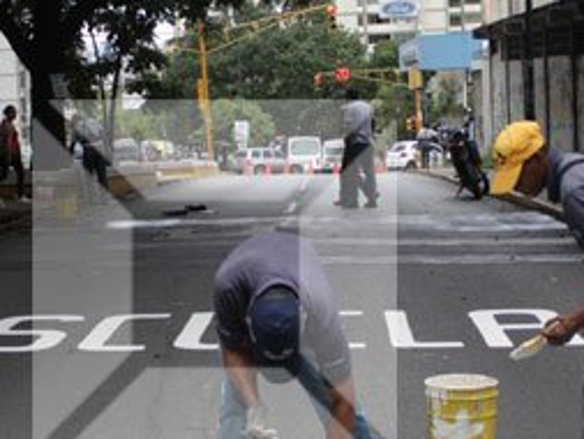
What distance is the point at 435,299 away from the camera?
39.6ft

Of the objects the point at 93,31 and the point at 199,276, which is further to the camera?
the point at 93,31

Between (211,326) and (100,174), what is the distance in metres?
16.9

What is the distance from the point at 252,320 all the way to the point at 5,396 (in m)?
3.64

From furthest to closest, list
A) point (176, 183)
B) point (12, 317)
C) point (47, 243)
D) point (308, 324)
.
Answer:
point (176, 183) > point (47, 243) > point (12, 317) > point (308, 324)

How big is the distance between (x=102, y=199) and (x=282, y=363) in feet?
71.6

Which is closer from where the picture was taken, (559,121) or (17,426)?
(17,426)

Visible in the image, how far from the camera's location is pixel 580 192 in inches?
210

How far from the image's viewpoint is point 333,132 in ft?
69.7

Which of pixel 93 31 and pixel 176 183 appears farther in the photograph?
pixel 176 183

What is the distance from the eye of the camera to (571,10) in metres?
30.7

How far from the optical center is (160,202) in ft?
91.7

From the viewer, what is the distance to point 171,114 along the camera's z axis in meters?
32.1

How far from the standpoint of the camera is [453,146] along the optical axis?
25640 millimetres

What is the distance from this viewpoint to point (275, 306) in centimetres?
509

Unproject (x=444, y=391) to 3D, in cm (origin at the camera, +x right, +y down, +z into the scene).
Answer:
(65, 74, 619)

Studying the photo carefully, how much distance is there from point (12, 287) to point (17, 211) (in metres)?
8.47

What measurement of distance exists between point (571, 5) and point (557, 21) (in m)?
2.70

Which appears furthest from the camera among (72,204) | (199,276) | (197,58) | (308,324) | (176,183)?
(197,58)

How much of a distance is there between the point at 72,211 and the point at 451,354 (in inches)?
538

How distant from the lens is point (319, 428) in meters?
7.42

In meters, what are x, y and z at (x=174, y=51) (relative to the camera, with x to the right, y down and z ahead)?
(-5.76, -8.16, 70.36)

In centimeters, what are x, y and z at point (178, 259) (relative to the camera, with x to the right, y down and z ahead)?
(-122, 44, 1549)
